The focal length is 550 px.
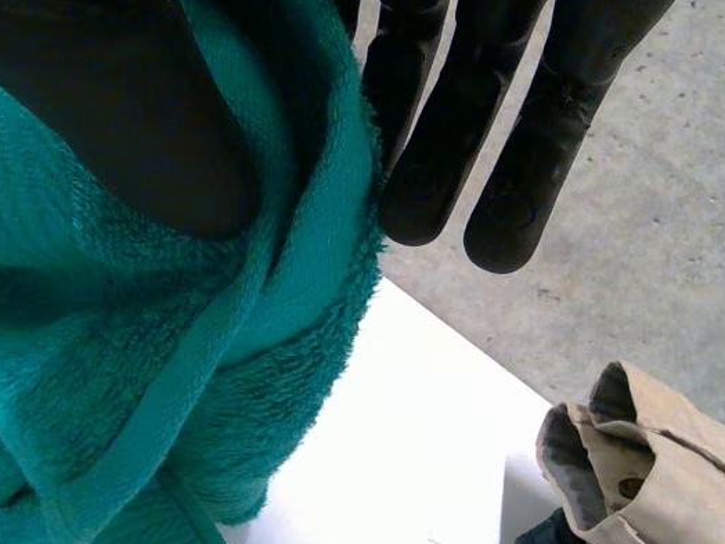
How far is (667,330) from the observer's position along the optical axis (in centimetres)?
64.0

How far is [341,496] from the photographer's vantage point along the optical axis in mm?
323

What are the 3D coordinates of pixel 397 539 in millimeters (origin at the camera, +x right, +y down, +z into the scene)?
(20, 156, 322)

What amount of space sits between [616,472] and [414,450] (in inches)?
5.61

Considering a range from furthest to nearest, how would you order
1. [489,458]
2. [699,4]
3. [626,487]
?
[699,4] → [489,458] → [626,487]

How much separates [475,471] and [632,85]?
45.2 centimetres

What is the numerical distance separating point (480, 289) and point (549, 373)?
13.2 cm

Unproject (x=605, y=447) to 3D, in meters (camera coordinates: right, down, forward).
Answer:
(0.145, 0.105, 0.334)

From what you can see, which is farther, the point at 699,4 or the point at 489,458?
the point at 699,4

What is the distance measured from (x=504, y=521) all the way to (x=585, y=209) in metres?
0.38

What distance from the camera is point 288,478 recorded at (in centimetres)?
30.9

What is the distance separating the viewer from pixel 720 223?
1.988 feet

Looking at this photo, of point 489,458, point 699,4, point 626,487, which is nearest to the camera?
point 626,487

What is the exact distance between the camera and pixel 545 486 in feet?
1.59

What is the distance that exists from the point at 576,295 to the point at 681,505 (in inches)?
17.63

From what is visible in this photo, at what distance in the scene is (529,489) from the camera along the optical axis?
465 millimetres

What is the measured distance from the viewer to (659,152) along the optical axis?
0.61 m

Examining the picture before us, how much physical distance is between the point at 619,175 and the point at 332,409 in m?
0.44

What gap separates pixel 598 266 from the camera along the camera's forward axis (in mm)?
651

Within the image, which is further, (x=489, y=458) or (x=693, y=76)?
(x=693, y=76)

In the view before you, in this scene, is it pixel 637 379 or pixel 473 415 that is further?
pixel 473 415

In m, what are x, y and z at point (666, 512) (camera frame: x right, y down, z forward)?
(0.128, 0.101, 0.237)

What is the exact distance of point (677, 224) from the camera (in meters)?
0.62
